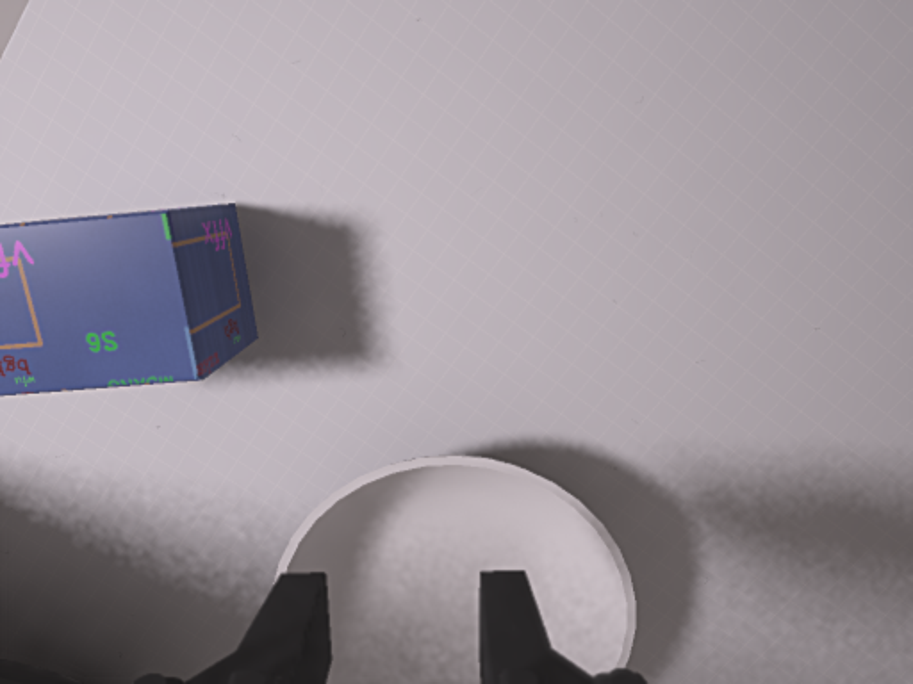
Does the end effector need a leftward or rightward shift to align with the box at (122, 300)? left
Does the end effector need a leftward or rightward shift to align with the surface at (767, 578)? right
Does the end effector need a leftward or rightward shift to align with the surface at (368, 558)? left
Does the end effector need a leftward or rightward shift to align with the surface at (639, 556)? right
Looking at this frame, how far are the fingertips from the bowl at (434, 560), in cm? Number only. 11.4
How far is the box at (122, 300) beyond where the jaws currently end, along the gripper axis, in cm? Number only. 5.8
